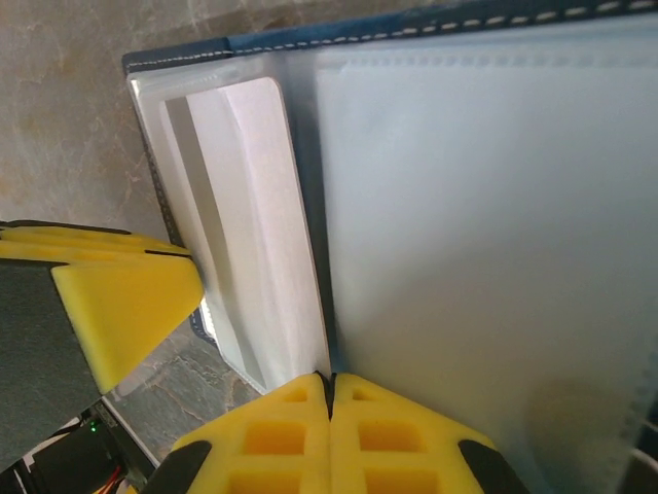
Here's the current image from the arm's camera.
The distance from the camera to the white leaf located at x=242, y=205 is 97 millimetres.
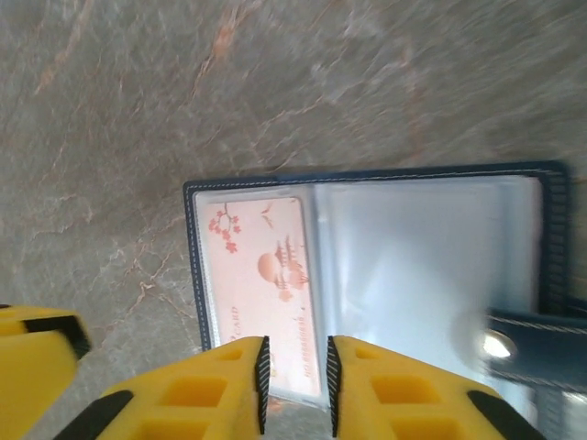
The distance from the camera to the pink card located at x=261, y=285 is 157 millimetres.
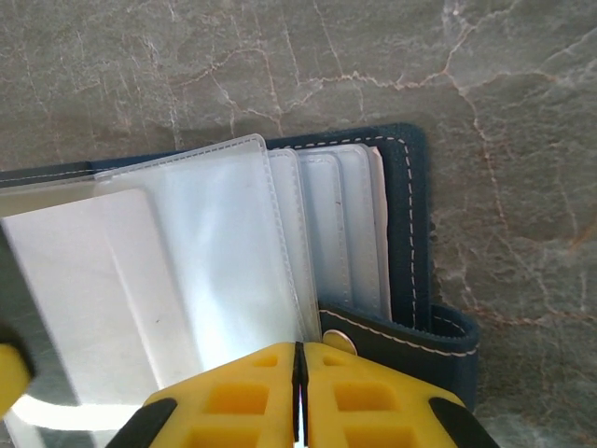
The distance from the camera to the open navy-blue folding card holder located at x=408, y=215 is 80 millimetres.
